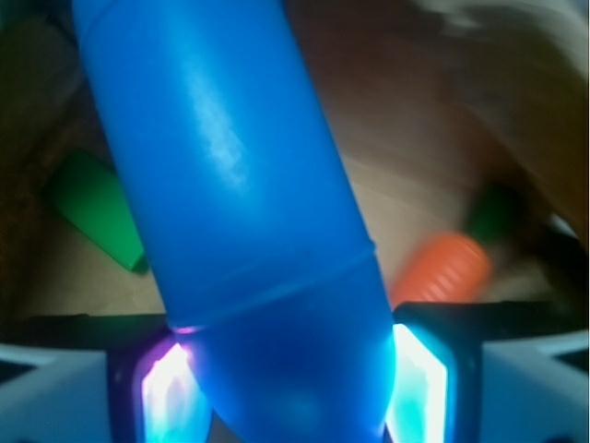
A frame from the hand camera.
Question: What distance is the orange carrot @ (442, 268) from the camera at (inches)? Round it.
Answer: 5 in

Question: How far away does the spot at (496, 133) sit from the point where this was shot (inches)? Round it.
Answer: 5 in

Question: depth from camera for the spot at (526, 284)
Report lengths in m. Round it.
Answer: 0.13 m

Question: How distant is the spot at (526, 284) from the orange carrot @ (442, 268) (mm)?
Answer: 48 mm

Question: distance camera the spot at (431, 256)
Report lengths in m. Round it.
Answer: 0.13 m

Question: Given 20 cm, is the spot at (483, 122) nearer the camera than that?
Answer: yes

